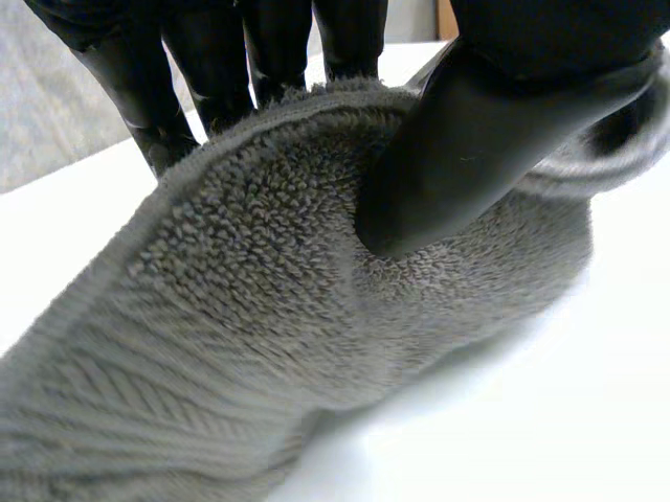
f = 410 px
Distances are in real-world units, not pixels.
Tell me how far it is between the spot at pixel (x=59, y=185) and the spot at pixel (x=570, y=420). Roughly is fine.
Around 0.64 m.
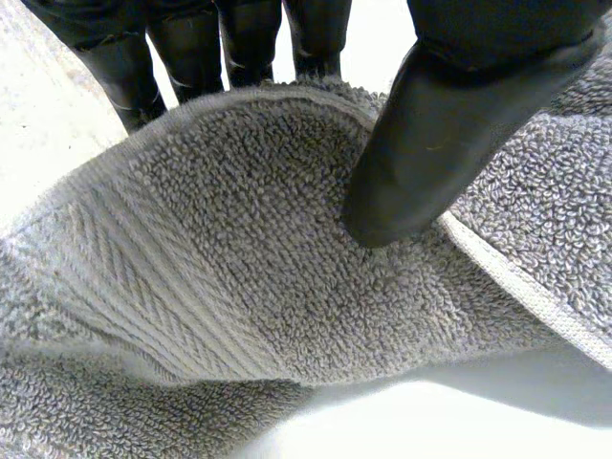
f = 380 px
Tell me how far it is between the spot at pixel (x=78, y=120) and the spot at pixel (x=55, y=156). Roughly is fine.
Around 0.06 m.
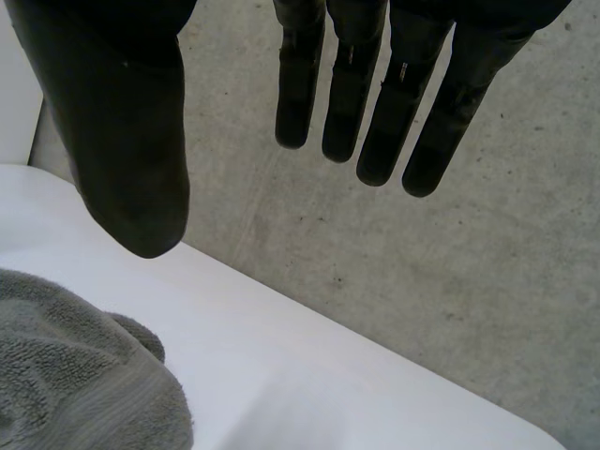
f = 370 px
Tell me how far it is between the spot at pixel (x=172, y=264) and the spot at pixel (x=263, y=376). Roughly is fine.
Around 0.29 m.
